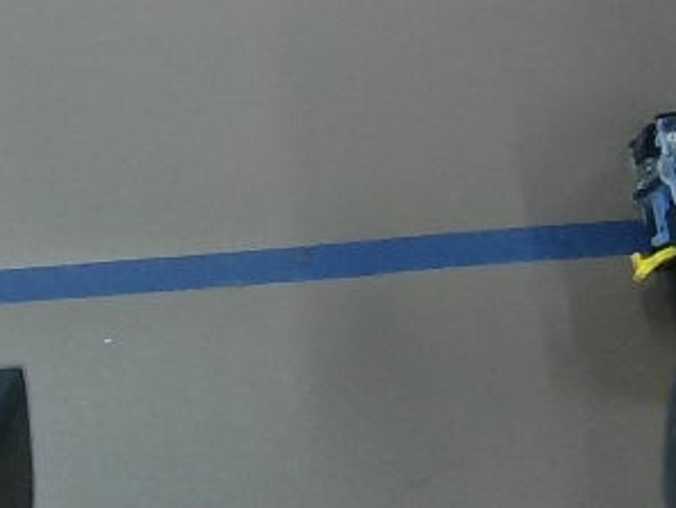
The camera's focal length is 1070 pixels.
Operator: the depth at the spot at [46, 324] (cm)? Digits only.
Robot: 30.5
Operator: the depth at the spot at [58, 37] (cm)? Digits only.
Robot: 31.5
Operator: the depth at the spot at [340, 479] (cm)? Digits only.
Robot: 30.2
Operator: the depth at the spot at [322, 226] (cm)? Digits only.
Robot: 31.0
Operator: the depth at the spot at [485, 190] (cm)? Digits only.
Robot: 31.2
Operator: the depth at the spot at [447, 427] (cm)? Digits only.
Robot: 30.4
